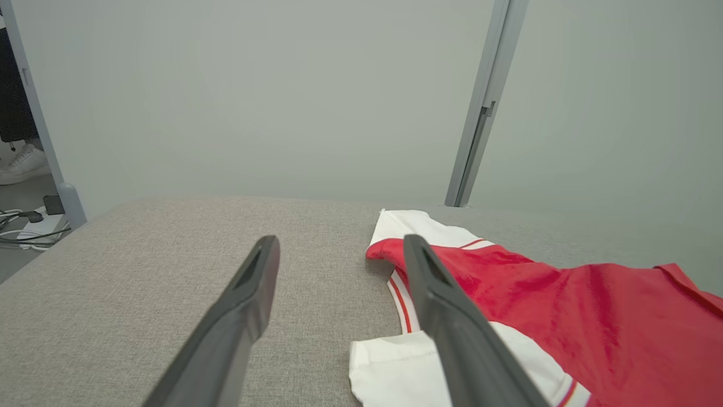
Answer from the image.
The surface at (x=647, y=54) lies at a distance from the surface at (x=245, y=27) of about 34.6 inches.
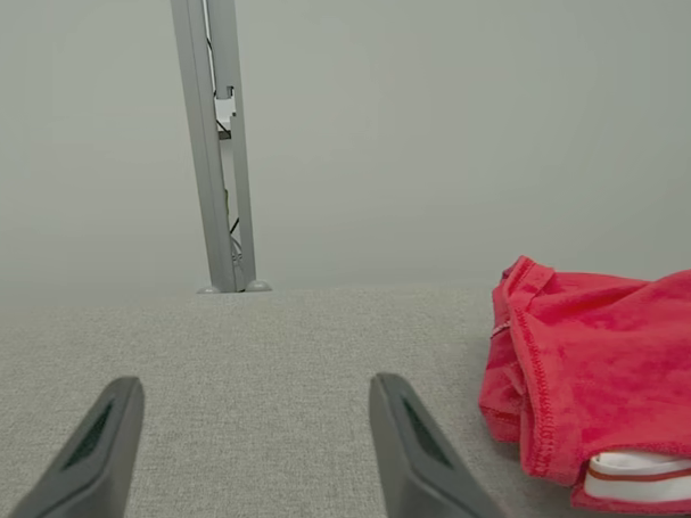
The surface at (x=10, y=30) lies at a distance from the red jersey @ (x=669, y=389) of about 29.4 inches.
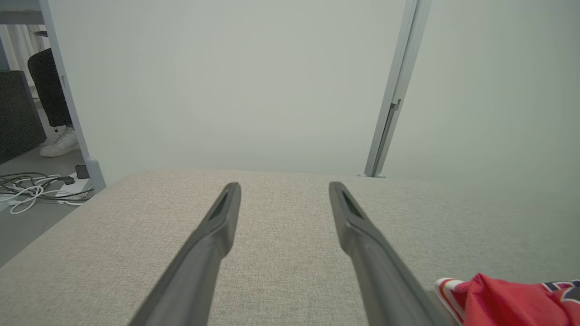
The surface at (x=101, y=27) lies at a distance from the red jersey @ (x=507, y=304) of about 37.9 inches.
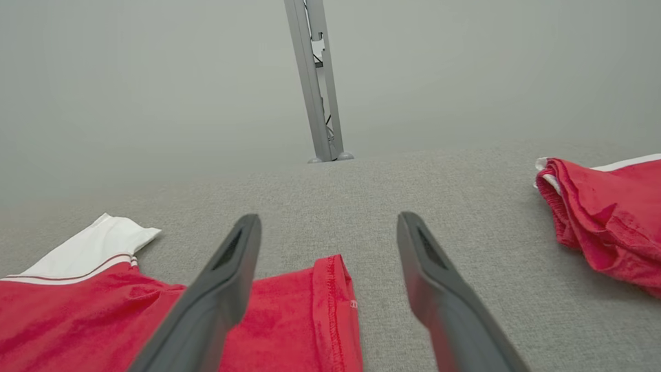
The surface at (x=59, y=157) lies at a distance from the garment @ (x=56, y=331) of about 30.1 inches.
